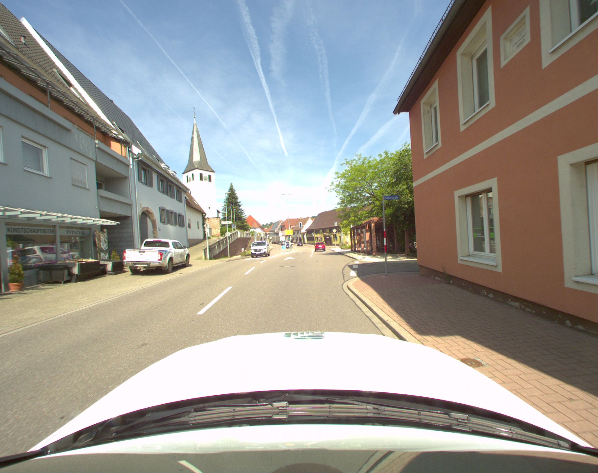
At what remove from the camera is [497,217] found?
180 inches

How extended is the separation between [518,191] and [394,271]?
264 inches

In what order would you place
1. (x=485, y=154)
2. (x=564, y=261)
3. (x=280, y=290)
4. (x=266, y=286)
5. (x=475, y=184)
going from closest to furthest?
1. (x=564, y=261)
2. (x=485, y=154)
3. (x=475, y=184)
4. (x=280, y=290)
5. (x=266, y=286)

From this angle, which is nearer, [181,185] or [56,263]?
[56,263]

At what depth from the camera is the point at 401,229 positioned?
18586mm

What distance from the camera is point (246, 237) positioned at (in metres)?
56.9

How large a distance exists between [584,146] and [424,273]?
5893mm

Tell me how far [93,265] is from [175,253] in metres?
3.71

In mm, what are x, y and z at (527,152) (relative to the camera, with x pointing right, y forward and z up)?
(3488, 3799, 1261)

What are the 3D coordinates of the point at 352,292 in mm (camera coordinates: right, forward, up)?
(1474, 6928, -1524)

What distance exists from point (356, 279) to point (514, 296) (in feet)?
16.0

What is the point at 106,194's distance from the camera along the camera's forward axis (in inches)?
560

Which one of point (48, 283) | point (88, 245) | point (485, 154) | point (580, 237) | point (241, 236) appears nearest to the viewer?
point (580, 237)

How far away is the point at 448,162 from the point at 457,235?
1.84 m

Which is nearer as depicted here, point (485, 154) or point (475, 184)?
point (485, 154)

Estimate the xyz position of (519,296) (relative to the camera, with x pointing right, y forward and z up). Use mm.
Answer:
(3660, 4123, -986)

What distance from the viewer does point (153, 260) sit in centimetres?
1216

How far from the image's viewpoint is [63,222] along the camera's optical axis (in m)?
10.9

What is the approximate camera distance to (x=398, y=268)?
452 inches

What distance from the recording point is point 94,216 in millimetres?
13281

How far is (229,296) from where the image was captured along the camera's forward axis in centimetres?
667

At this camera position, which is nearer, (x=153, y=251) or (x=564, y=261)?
(x=564, y=261)

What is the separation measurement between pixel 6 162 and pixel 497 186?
1448 centimetres
